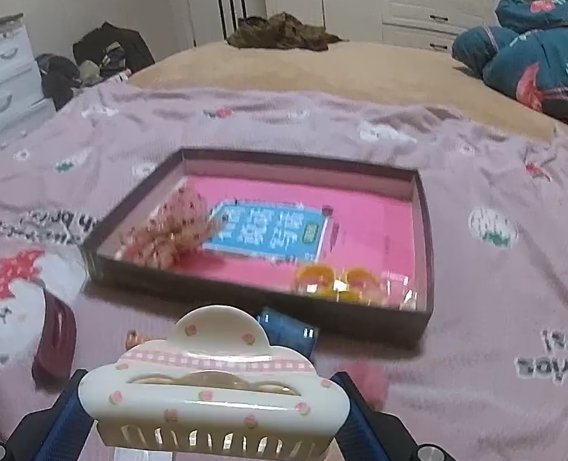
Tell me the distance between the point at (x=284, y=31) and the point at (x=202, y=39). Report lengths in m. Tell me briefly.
Somewhere around 2.16 metres.
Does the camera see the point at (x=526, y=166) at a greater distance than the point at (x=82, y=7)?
no
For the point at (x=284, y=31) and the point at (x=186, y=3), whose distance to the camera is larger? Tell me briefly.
The point at (x=186, y=3), it's more distant.
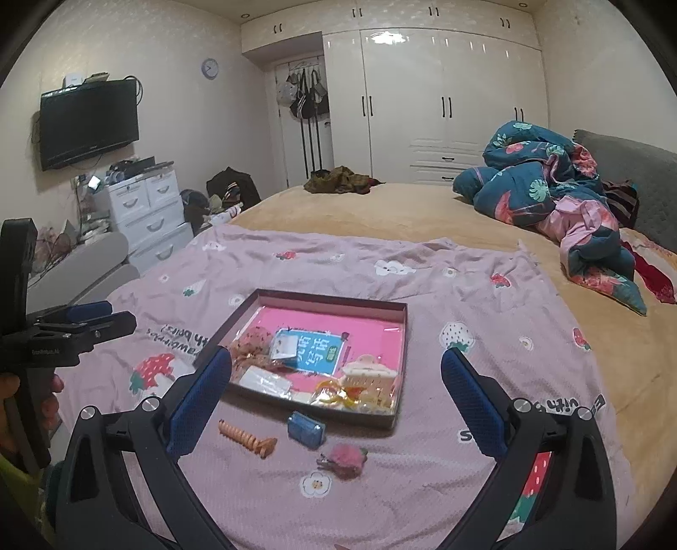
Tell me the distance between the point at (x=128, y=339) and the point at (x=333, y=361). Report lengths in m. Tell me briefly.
Somewhere around 0.46 metres.
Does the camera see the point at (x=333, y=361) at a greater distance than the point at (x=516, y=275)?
no
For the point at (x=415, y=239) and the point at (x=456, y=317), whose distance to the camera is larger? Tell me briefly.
The point at (x=415, y=239), it's more distant.
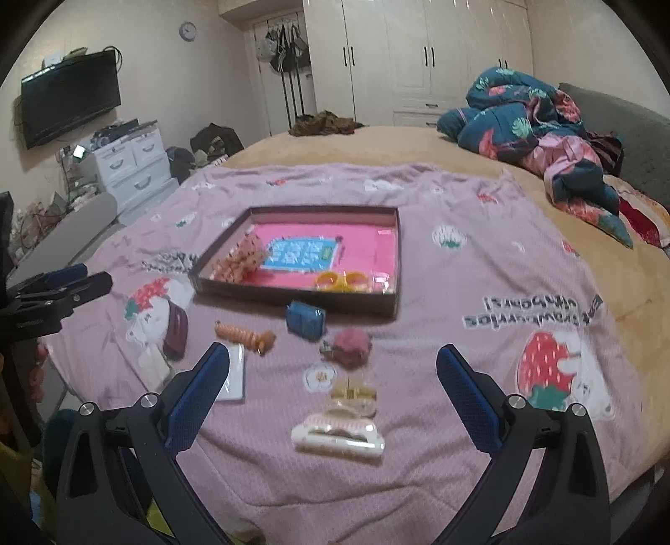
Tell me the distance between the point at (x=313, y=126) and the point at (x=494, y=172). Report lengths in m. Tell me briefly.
Somewhere around 1.04 metres.
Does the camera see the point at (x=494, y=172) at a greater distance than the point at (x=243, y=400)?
yes
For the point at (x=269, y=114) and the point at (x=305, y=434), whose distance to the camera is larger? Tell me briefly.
The point at (x=269, y=114), it's more distant.
